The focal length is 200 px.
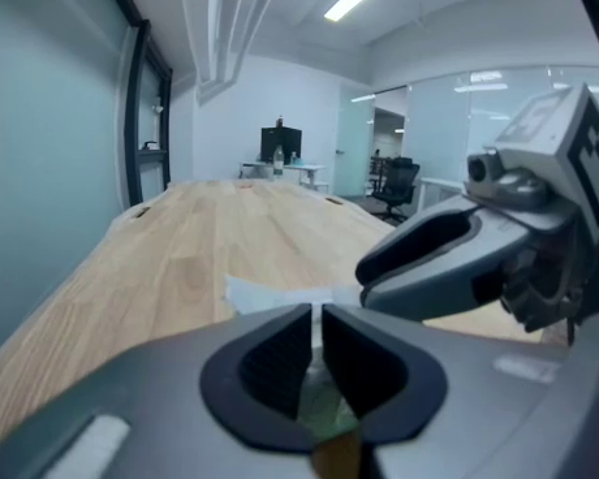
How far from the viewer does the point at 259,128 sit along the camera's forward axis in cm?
296.2

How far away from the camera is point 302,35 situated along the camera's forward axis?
246.1 centimetres

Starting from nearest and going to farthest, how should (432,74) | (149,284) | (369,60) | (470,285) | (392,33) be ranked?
(470,285) → (149,284) → (432,74) → (392,33) → (369,60)

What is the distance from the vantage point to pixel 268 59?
2.494m

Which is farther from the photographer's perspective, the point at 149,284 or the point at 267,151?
the point at 267,151

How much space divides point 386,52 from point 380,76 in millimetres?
527

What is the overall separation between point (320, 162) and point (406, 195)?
1.797 meters

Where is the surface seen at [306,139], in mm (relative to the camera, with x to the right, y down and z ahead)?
(111, -1844, 3347)

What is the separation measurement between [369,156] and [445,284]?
4.619m

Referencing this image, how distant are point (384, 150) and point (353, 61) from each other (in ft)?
6.863

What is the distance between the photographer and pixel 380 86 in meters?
3.120

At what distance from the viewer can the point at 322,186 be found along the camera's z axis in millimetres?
3724

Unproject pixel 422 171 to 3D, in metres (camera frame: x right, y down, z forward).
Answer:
(2.087, -1.116, 2.819)

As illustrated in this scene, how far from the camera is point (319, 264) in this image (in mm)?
333

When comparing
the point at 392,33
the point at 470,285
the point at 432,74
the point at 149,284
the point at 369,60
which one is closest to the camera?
the point at 470,285

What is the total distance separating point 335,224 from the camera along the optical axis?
0.521m

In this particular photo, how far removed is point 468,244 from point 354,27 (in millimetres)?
4633

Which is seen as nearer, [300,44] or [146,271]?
[146,271]

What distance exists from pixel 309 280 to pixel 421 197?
2694 millimetres

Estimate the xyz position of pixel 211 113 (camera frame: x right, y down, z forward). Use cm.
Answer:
(-143.8, -192.2, 260.1)

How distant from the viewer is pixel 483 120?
66.36 inches

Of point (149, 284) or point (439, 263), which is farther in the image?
point (149, 284)

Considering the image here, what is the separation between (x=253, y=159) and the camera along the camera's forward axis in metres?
3.129
